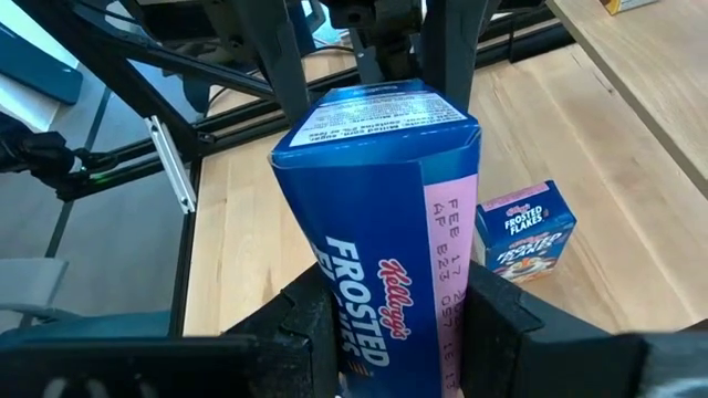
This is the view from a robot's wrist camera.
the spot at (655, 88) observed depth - 282 mm
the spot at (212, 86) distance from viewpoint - 691 mm
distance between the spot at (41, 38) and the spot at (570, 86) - 3467 mm
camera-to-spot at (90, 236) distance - 1860 mm
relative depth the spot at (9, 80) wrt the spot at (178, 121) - 1831 mm
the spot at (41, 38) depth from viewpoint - 2559 mm
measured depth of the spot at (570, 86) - 483 mm
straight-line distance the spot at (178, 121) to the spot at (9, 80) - 2849 mm
